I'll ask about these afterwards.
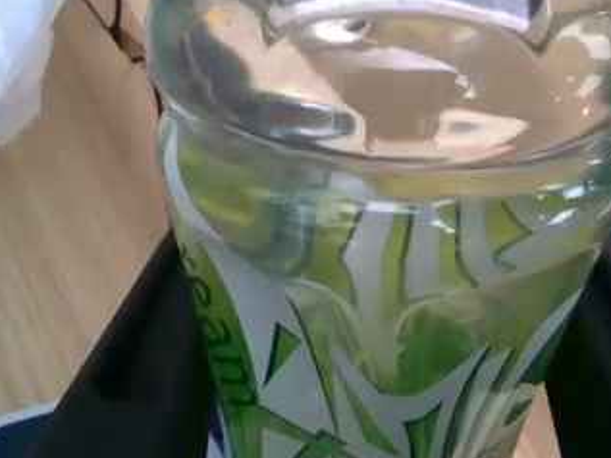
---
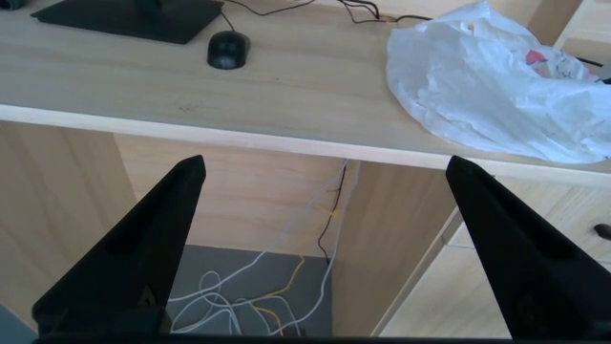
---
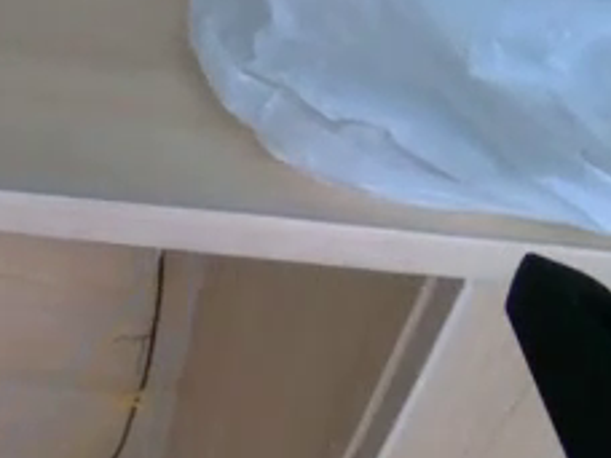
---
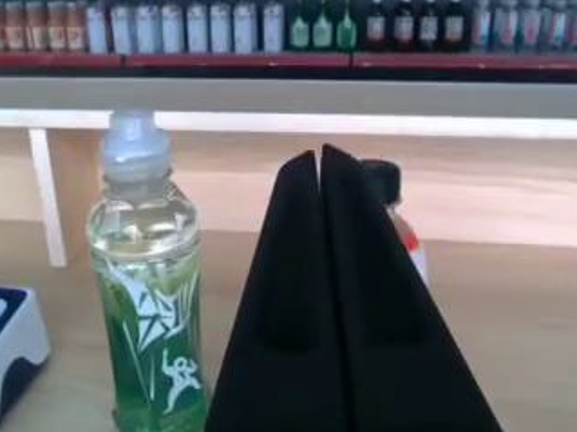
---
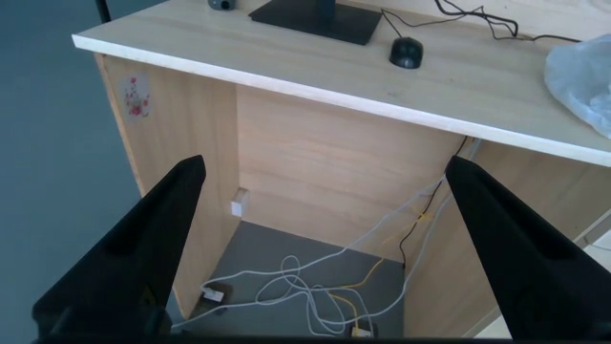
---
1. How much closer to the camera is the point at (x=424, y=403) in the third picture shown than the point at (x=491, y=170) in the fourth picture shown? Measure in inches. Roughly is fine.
8
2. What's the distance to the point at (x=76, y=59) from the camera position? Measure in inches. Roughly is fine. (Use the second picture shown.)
15
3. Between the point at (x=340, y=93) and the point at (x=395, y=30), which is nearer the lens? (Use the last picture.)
point at (x=340, y=93)
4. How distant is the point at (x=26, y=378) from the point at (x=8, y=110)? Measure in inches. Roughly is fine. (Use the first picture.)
5
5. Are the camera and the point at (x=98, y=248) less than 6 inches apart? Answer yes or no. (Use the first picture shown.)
no
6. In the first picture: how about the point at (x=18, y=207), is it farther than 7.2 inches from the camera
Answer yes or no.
yes
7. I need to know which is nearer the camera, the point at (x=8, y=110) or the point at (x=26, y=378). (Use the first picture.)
point at (x=26, y=378)
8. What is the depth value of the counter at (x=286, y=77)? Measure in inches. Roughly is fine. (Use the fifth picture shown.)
16
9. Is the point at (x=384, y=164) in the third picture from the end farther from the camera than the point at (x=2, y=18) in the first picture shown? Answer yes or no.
yes
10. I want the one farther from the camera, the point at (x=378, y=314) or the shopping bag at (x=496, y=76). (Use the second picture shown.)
point at (x=378, y=314)
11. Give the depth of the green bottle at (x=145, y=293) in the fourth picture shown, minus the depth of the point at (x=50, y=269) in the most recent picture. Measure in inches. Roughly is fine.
-35
